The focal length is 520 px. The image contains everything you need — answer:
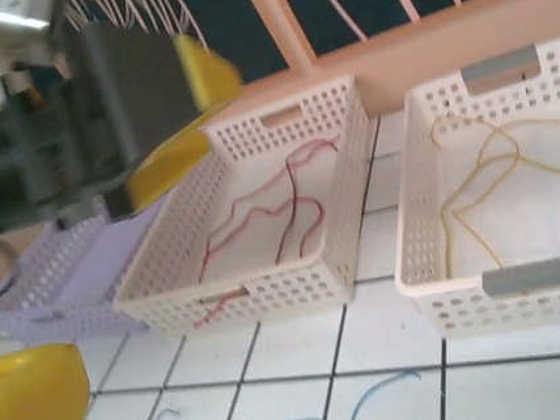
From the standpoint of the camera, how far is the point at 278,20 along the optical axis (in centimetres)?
67.6

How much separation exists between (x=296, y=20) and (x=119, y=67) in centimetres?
51.0

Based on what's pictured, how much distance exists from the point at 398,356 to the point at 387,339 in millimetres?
21

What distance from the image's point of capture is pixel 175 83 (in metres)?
0.214

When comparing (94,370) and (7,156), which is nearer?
(7,156)

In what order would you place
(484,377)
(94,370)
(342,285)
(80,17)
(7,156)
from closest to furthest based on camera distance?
1. (7,156)
2. (484,377)
3. (342,285)
4. (94,370)
5. (80,17)

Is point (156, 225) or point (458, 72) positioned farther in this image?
point (156, 225)

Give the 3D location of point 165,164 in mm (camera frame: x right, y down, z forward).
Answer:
(-70, -29, 326)

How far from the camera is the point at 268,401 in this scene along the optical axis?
47.5cm

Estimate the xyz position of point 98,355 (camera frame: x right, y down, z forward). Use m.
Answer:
(-0.219, 0.176, 0.662)

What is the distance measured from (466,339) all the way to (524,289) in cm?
8.9

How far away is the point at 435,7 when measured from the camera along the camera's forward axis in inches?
24.08

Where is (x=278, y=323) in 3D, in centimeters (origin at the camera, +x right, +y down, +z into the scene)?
(-0.1, 11.6, 53.9)

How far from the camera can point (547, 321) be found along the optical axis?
37.9 centimetres

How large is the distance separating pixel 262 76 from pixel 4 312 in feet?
1.581

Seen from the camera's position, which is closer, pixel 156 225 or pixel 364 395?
pixel 364 395

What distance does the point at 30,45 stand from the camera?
258mm

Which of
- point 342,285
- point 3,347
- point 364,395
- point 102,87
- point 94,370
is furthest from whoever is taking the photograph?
point 3,347

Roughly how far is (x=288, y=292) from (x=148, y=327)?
225 mm

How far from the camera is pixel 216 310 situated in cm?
54.0

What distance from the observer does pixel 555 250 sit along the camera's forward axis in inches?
16.58

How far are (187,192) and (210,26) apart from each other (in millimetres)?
230

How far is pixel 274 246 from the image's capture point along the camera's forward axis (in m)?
0.628
